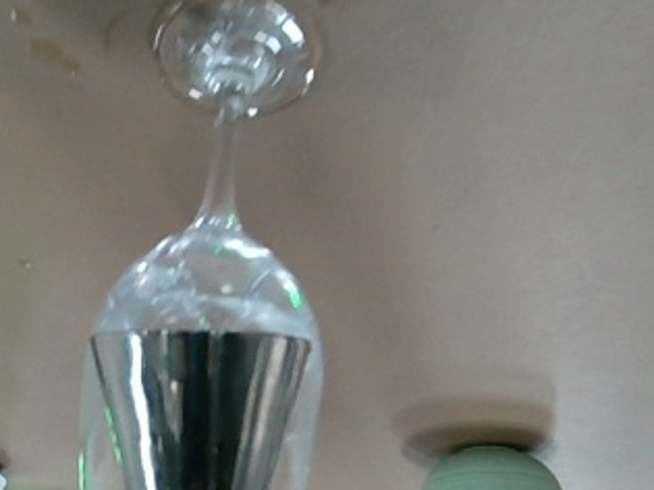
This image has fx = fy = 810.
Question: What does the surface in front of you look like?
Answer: It is a plain, brownish surface with a few small marks on it.

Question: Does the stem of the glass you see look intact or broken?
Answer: Intact

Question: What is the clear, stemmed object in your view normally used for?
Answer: It is normally used for drinking wine or other beverages.

Question: Nearer to camera: the spot at 65,44, or the shiny metal measuring cup seen at 200,432? Answer in a sentence.
Answer: It looks like the shiny metal measuring cup seen at 200,432 is nearer.

